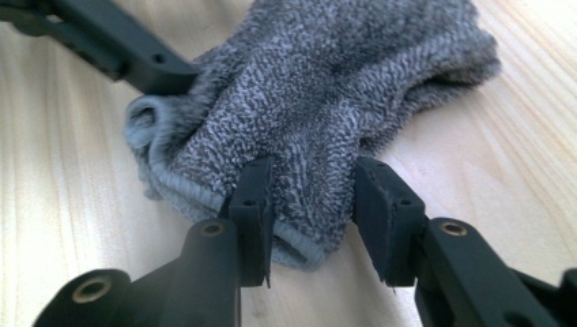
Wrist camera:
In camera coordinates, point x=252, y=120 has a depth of 9 cm.
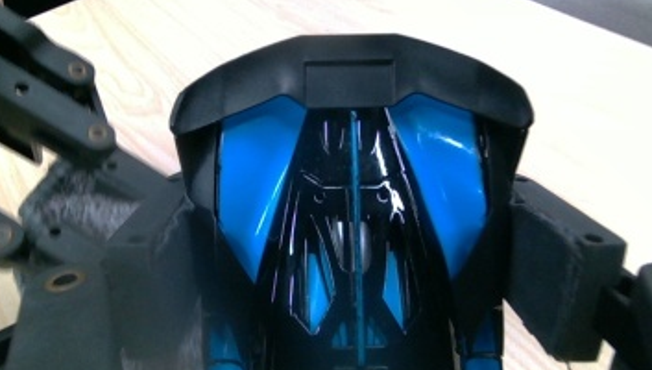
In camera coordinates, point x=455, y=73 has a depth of 7 cm.
